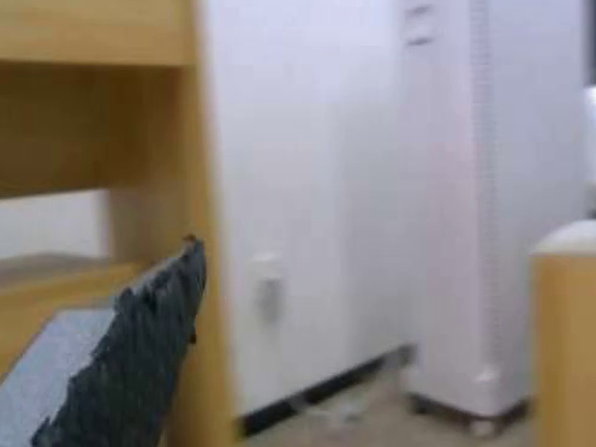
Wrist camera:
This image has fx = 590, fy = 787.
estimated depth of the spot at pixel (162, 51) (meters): 0.82
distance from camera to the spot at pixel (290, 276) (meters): 1.80
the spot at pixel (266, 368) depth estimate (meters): 1.75
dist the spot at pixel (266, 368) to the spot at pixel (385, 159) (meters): 0.68
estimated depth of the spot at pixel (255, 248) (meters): 1.73
